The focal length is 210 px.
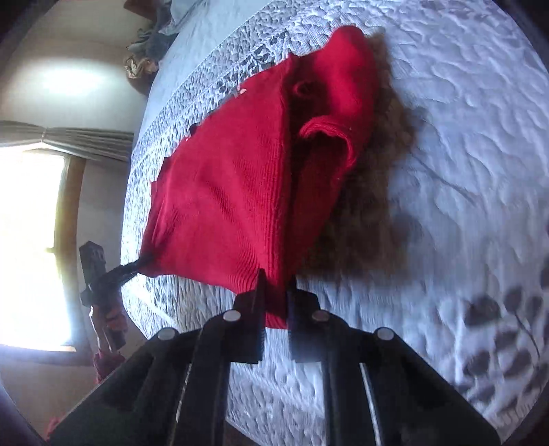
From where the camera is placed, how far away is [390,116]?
0.13 m

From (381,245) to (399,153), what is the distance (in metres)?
0.07

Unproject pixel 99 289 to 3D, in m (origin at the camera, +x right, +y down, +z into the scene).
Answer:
(-0.312, 0.113, 0.262)

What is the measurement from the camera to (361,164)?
0.477 ft

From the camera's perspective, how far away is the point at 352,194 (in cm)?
14.9

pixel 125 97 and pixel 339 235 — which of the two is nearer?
pixel 339 235

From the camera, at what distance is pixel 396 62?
0.383 ft

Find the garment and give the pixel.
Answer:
[233,192]

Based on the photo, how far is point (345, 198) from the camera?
154 mm

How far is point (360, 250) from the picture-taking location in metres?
0.14

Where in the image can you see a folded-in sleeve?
[326, 137]

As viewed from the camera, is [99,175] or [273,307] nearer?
[273,307]

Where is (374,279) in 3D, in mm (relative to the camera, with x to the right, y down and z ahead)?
(67, 37, 130)

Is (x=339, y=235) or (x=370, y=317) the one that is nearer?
(x=370, y=317)

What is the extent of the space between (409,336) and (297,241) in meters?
0.10

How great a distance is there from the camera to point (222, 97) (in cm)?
33.3

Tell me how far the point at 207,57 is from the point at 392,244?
0.61 metres

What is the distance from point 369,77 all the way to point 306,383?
0.27m

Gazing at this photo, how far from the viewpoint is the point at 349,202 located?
15.1cm
